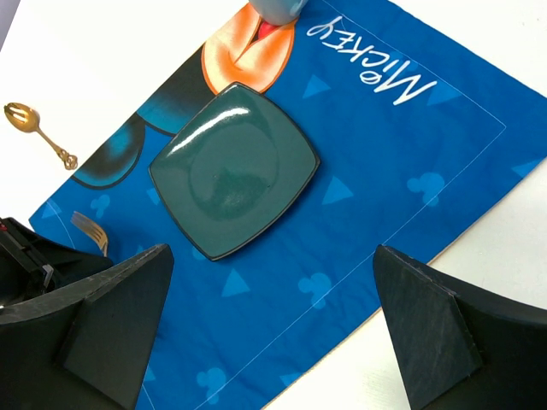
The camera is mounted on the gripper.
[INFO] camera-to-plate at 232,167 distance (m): 0.409
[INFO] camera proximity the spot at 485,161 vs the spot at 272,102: spot at 485,161
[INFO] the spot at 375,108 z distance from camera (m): 0.380
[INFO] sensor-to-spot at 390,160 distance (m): 0.360
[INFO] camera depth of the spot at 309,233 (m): 0.368
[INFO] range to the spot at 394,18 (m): 0.401
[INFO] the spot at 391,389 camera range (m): 0.308
